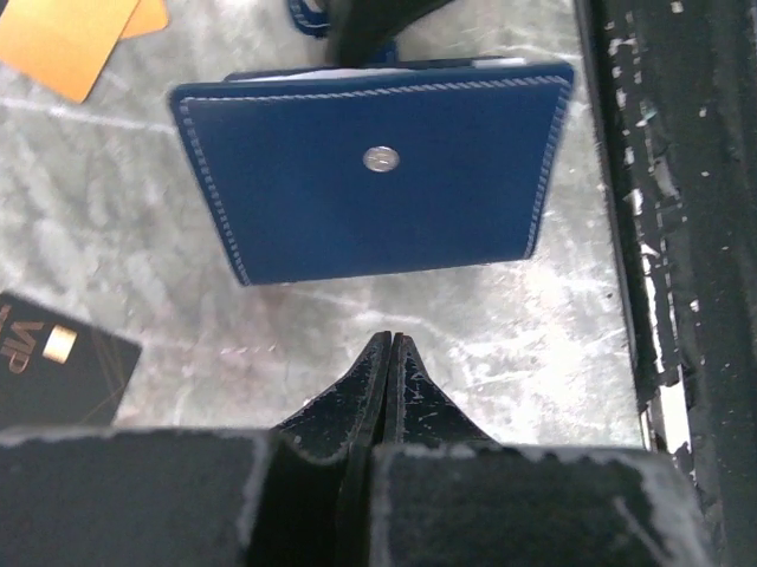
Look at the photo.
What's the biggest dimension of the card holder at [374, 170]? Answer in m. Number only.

0.103

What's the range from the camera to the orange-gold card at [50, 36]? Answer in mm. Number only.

176

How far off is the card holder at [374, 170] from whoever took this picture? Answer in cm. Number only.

14.8

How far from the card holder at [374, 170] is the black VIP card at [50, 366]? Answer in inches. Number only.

5.7

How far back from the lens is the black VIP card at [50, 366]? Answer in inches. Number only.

7.4

